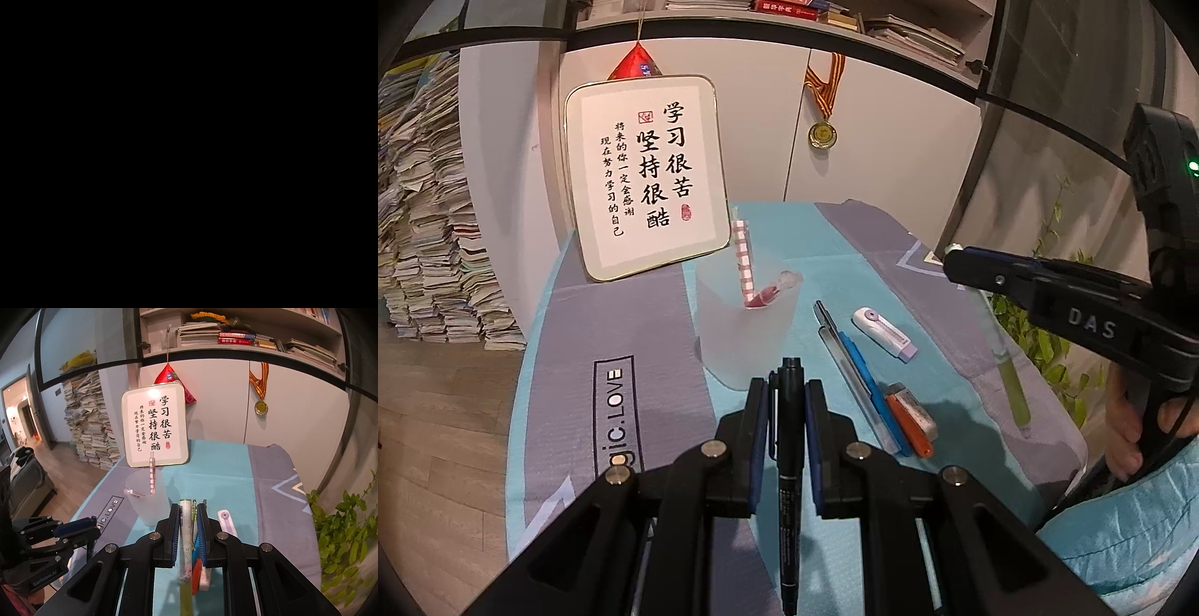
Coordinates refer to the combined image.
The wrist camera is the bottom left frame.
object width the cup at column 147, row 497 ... 65 mm
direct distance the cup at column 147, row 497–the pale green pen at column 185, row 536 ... 130 mm
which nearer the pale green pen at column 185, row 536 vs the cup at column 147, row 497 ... the pale green pen
